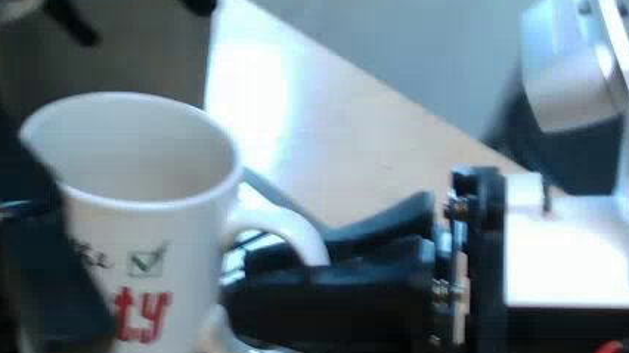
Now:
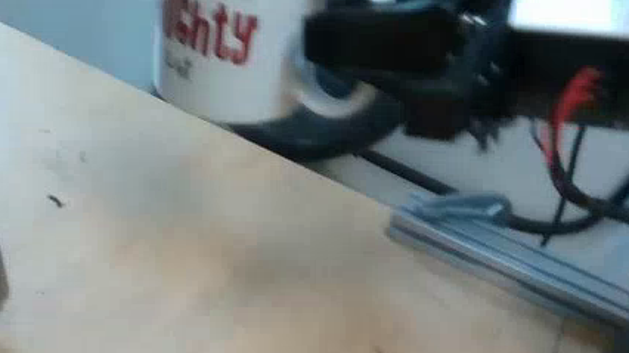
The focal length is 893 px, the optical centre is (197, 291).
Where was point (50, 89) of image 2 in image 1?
[395, 132]
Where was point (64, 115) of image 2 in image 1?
[405, 157]
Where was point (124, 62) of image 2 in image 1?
hidden
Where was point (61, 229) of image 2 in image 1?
hidden
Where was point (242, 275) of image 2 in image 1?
hidden
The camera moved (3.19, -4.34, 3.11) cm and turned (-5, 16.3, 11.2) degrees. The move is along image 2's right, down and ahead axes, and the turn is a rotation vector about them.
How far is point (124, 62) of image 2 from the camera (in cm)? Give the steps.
In image 1: hidden, so can't triangulate
Depth ~ 141.4 cm
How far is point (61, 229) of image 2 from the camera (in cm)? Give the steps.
In image 1: hidden, so can't triangulate
Depth ~ 56.1 cm
